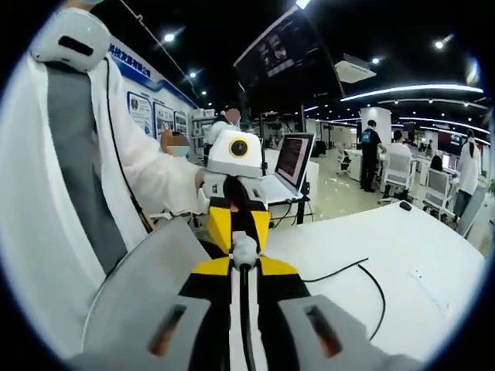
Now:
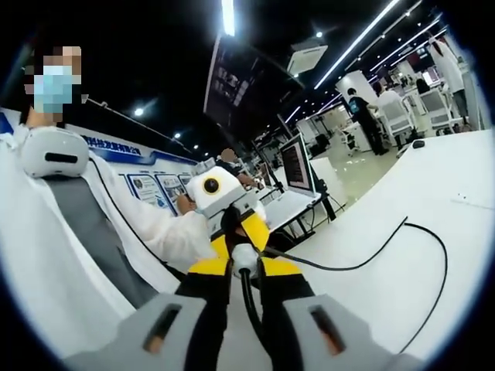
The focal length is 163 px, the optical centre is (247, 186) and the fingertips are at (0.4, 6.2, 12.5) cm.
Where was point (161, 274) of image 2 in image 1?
[126, 208]
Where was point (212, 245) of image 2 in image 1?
[208, 210]
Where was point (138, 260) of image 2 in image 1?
[111, 185]
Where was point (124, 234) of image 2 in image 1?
[107, 152]
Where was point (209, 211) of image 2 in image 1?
[216, 168]
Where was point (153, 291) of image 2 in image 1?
[114, 226]
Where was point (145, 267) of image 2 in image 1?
[114, 196]
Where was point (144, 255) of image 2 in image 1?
[118, 181]
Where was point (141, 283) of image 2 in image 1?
[105, 214]
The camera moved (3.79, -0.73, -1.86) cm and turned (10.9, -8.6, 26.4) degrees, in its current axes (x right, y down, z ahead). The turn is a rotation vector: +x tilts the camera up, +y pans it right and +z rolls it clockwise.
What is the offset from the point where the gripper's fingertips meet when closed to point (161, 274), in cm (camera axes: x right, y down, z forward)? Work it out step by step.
Match in image 1: (126, 208)
Lens distortion: significant, but it mostly cancels in the depth
Without the rotation = (126, 208) rotated by (-10.9, 8.6, -26.4) degrees = (181, 283)
Disparity in x = 181 - 161 = 20 px
Pixels from centre = 181 - 247 = -66 px
Depth = (focal length * move right - pixels from centre * move ahead) / disparity = (163 * 3.79 - (-66) * (-1.86)) / 20 = (617.77 - 122.76) / 20 = 495.01 / 20 = 24.8 cm
Right of the camera ~ -16.5 cm
Down from the camera ~ 16.9 cm
Offset = (right, down, depth) - fingertips = (-16.5, 16.9, 24.8) - (0.4, 6.2, 12.5) = (-16.9, 10.7, 12.3) cm
Between the fingers? no
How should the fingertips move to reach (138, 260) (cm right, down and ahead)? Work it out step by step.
Match in image 1: (111, 185)
Lens distortion: too large to triangulate
Depth ~ 23.0 cm
Right of the camera ~ -20.1 cm
Down from the camera ~ 13.6 cm
Offset = (right, down, depth) - fingertips = (-20.1, 13.6, 23.0) - (0.4, 6.2, 12.5) = (-20.5, 7.4, 10.5) cm
Between the fingers? no
